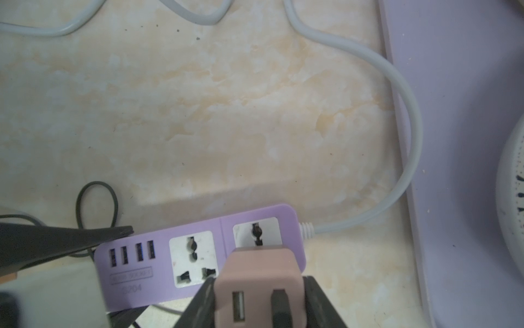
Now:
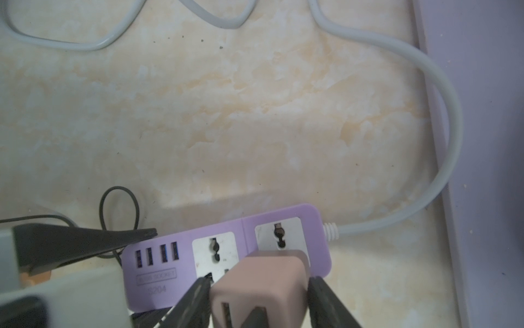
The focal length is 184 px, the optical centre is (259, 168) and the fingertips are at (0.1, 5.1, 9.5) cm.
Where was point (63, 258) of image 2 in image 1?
[30, 258]
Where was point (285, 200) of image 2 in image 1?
[265, 190]
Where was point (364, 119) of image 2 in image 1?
[337, 111]
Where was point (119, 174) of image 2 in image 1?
[92, 169]
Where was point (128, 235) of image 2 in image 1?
[102, 233]
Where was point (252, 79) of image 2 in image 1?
[230, 71]
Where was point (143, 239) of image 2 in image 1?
[117, 237]
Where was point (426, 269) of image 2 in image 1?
[391, 246]
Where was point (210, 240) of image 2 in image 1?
[188, 238]
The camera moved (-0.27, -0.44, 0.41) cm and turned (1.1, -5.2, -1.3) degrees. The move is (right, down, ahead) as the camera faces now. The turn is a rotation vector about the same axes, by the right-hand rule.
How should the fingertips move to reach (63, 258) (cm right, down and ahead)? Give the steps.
Match in image 1: (30, 258)
Lens distortion: small
With the camera's turn undone = (30, 258) rotated by (-1.1, 5.2, 1.3) degrees = (65, 249)
Parallax in y = 249 - 258 = -9 px, too small to triangulate
Estimated depth ≈ 10.7 cm
Right of the camera ≈ -11.5 cm
Down from the camera ≈ 4.9 cm
Offset = (right, down, depth) - fingertips = (-11.5, 4.9, 10.7) - (0.1, 5.1, 9.5) = (-11.6, -0.2, 1.2) cm
If I closed now, would that point be between the fingertips? no
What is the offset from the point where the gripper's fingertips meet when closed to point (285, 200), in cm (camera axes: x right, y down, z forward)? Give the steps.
Match in image 1: (265, 190)
Lens distortion: small
With the camera's turn undone = (265, 190) rotated by (-1.1, 5.2, 1.3) degrees = (281, 194)
Parallax in y = 194 - 200 = -6 px, too small to triangulate
Estimated depth ≈ 15.8 cm
Right of the camera ≈ 2.3 cm
Down from the camera ≈ 2.5 cm
Offset = (right, down, depth) - fingertips = (2.3, 2.5, 15.8) - (0.1, 5.1, 9.5) = (2.2, -2.6, 6.3) cm
If I closed now, would that point be between the fingertips? no
